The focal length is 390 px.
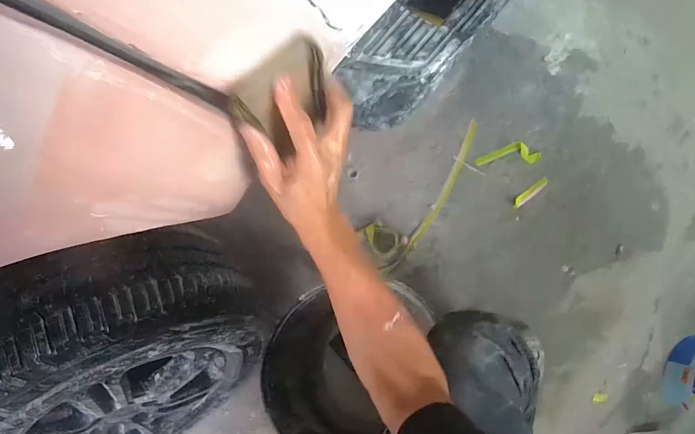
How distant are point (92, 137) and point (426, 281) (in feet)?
2.389

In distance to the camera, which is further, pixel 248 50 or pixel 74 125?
pixel 248 50

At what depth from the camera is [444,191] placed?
2.858ft

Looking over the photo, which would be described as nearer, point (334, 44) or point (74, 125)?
point (74, 125)

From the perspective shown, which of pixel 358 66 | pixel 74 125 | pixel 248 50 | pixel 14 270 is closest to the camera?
pixel 74 125

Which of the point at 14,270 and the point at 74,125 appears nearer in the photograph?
the point at 74,125

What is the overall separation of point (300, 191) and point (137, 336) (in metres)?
0.271

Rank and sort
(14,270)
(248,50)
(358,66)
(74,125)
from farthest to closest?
(358,66)
(14,270)
(248,50)
(74,125)

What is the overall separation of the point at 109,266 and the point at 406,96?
1.529ft

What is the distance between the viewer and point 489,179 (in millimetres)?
843

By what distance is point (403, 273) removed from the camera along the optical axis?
850 millimetres

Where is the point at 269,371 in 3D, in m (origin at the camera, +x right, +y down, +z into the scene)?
(-0.116, 0.246, 0.583)

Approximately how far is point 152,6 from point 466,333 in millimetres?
436

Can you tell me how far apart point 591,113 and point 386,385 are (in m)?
0.800

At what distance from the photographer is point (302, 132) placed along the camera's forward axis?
0.325m

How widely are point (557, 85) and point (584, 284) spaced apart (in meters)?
0.463

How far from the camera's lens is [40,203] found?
0.675 ft

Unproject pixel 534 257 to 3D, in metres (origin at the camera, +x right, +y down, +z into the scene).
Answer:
(0.408, 0.086, 0.780)

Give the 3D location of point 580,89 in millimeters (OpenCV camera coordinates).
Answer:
(591, -299, 810)

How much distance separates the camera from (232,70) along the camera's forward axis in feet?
0.920

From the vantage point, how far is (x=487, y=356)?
1.365 feet

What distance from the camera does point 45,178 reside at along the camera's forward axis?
202mm

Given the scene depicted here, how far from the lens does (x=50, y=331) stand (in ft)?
1.098
